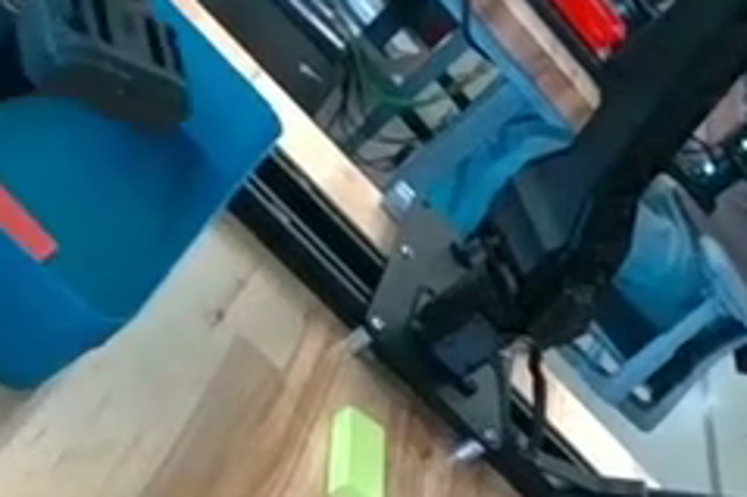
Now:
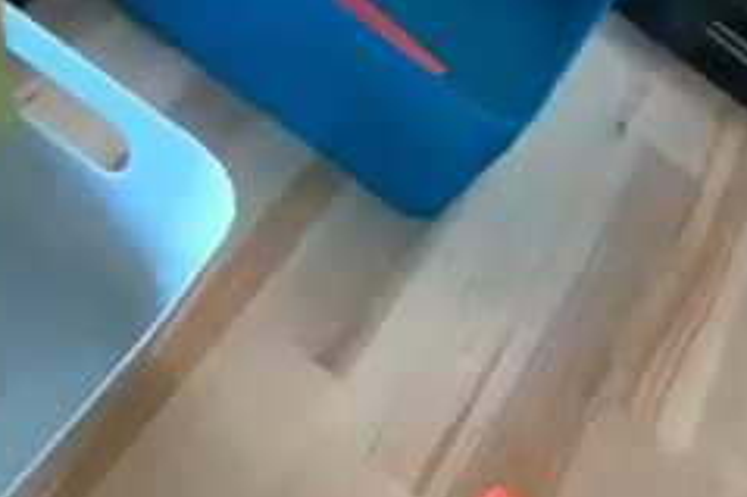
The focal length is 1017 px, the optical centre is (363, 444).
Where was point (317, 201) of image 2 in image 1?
out of view
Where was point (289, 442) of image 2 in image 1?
out of view
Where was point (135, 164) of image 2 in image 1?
out of view
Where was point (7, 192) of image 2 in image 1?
out of view
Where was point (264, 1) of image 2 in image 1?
out of view
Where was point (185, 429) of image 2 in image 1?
out of view
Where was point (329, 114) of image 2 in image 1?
out of view
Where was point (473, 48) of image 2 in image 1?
[87, 225]
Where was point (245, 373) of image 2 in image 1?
out of view
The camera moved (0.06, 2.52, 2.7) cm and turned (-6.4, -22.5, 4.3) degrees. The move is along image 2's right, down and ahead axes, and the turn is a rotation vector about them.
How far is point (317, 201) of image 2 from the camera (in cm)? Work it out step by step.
Same point in image 1: out of view, so can't triangulate
Estimated depth ≈ 40.3 cm
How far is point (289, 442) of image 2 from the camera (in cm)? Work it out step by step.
Same point in image 1: out of view, so can't triangulate
Estimated depth ≈ 34.5 cm
